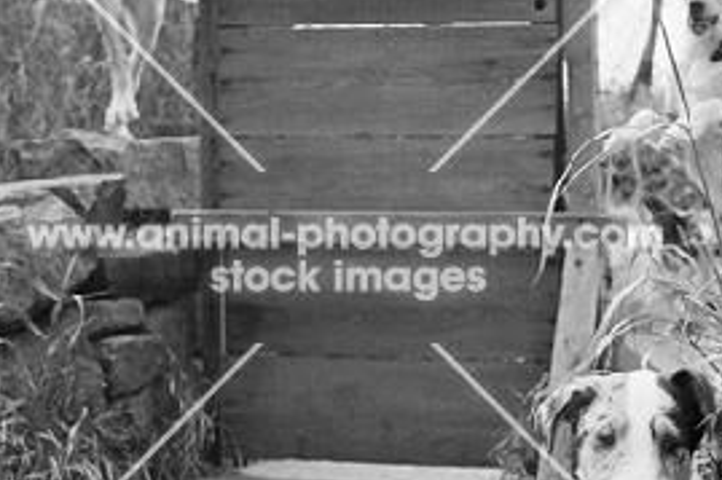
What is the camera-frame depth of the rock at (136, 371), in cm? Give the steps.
Edges: (97, 357), (168, 357)
Real span across the line of sight ≈ 25.1 cm
Apparent span = 168 − 97 = 71 px
Focal length ≈ 1680 px
Distance = focal length × real span / apparent span = 1680 × 25.1 / 71 = 593.9 cm
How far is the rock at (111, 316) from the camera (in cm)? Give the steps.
Edges: (84, 322), (146, 313)
Real span across the line of sight ≈ 22.3 cm
Apparent span = √((146 − 84)² + (322 − 313)²) = 63 px
Distance = focal length × real span / apparent span = 1680 × 22.3 / 63 = 594.7 cm
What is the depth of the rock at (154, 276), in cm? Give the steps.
Edges: (96, 274), (199, 268)
Real span across the line of sight ≈ 38.3 cm
Apparent span = √((199 − 96)² + (274 − 268)²) = 103 px
Distance = focal length × real span / apparent span = 1680 × 38.3 / 103 = 624.7 cm
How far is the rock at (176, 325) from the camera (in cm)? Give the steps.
Edges: (184, 296), (184, 364)
Real span across the line of sight ≈ 25.8 cm
Apparent span = 364 − 296 = 68 px
Distance = focal length × real span / apparent span = 1680 × 25.8 / 68 = 637.4 cm
